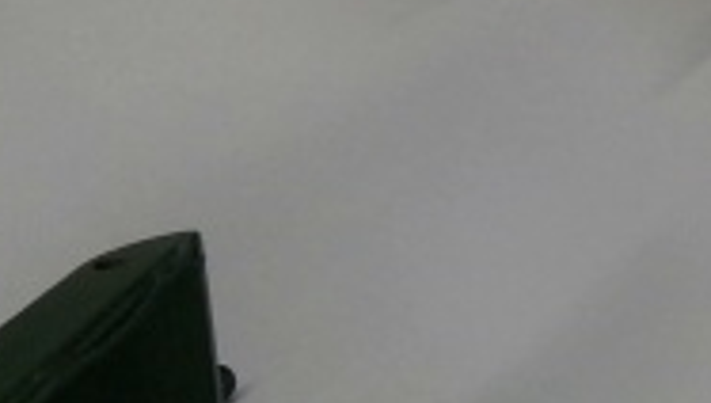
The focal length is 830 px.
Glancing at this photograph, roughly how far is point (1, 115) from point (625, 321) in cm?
15.1

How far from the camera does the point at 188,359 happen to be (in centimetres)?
8.9

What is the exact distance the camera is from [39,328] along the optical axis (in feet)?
0.25

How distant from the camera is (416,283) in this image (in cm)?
17.1

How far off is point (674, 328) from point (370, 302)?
0.203ft

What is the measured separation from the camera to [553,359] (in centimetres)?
15.7

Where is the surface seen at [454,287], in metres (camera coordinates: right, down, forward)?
(0.021, 0.018, 0.170)

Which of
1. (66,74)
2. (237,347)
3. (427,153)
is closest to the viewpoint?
(237,347)

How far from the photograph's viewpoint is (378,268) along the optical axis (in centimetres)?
17.5

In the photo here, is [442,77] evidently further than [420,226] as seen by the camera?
Yes

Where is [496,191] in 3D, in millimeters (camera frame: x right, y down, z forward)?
(32, -2, 183)

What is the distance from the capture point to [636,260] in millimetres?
169

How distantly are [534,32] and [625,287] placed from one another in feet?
0.26

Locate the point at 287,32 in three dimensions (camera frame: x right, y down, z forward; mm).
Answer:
(-16, -44, 220)

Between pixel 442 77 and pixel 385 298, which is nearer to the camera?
pixel 385 298

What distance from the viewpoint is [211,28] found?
0.22m

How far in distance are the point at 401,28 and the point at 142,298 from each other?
0.491 feet

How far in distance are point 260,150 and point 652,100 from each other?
95mm

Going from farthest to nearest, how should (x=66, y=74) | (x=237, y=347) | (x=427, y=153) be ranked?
(x=66, y=74) → (x=427, y=153) → (x=237, y=347)

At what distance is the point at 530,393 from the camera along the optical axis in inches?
6.05

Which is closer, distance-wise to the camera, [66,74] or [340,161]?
[340,161]

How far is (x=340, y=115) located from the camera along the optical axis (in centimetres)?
20.1

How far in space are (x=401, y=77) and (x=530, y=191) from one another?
0.152 feet
